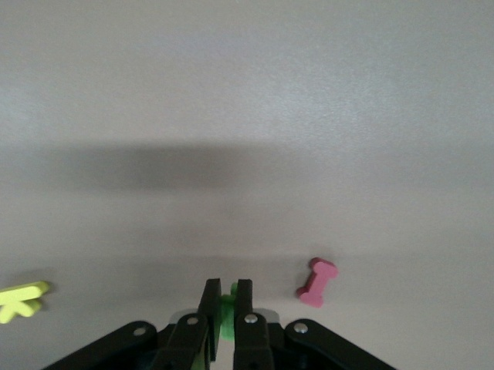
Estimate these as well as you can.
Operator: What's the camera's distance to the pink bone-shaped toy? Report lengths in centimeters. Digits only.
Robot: 19.5
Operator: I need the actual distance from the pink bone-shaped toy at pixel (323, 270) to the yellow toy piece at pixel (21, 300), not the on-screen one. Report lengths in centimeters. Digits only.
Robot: 20.1
